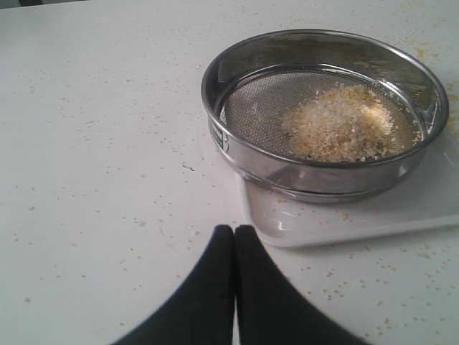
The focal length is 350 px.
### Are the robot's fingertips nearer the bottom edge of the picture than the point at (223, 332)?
No.

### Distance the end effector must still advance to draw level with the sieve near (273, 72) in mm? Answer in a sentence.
Along the gripper's pointing direction, the sieve lies ahead of the fingertips by 305 mm.

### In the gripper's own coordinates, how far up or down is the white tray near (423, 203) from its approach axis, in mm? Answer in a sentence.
The up/down move of the end effector in its own frame that lines it up with the white tray near (423, 203) is 62 mm down.

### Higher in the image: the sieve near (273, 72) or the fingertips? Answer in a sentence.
The sieve near (273, 72) is higher in the image.

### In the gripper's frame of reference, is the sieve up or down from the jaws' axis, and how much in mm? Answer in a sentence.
Viewed through the wrist-mounted camera, the sieve is displaced vertically from the gripper's boresight by 21 mm up.

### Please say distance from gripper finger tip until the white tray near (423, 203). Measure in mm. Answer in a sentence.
The straight-line distance between the gripper tips and the white tray is 224 mm.

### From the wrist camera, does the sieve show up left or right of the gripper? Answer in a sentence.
To grasp the sieve, the jaws have to slide right.

